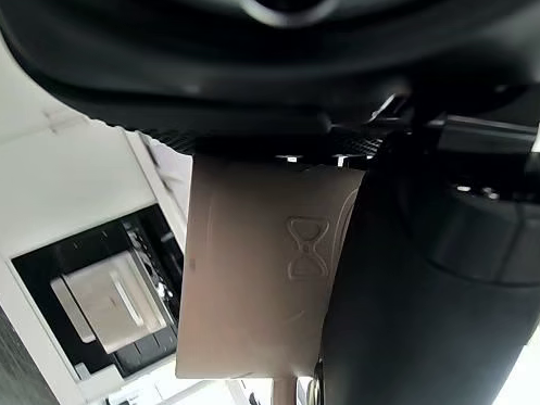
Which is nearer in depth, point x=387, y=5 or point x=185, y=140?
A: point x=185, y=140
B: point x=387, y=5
B: point x=387, y=5
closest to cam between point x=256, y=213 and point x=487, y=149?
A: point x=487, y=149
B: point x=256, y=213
A: point x=487, y=149
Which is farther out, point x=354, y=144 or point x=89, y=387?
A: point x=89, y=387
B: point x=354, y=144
A: point x=89, y=387
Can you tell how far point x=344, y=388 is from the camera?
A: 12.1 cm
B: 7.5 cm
B: 7.5 cm
